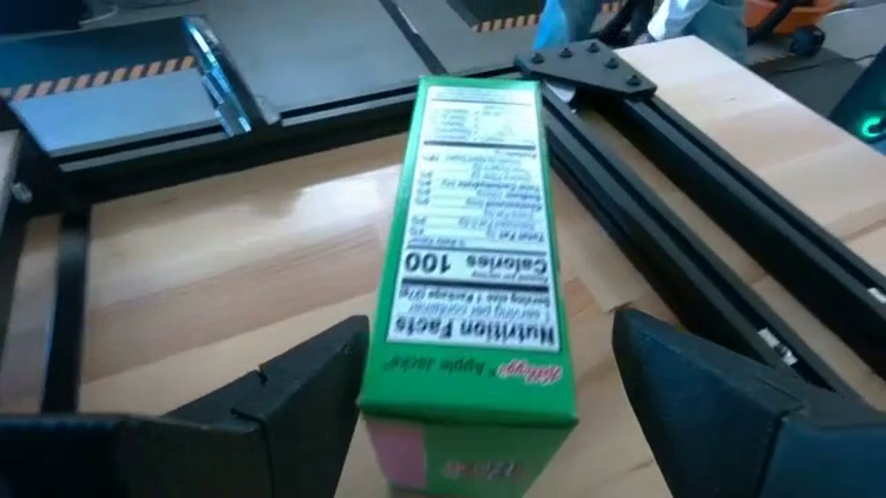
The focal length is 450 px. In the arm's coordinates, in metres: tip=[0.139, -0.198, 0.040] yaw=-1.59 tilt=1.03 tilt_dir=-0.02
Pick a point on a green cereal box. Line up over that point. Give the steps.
Green cereal box: at (475, 298)
Where the gripper would land: (495, 326)
Error right in the picture ≈ -0.005 m
Error up in the picture ≈ -0.001 m
Picture right, in the arm's axes = (cos(yaw), sin(yaw)) = (cos(-1.59), sin(-1.59)) = (-0.019, -1.000)
Picture up, in the arm's axes = (-sin(yaw), cos(yaw)) = (1.000, -0.019)
Move = error right × picture right + error up × picture up = -0.005 × (-0.019, -1.000) + (-0.001) × (1.000, -0.019) = (-0.001, 0.005) m
Target = tip + move = (0.139, -0.198) + (-0.001, 0.005) = (0.138, -0.193) m
Length of the move = √((-0.001)² + 0.005²) = 0.005 m
Lined up before moving (within 0.02 m)? 0.005 < 0.02, so yes
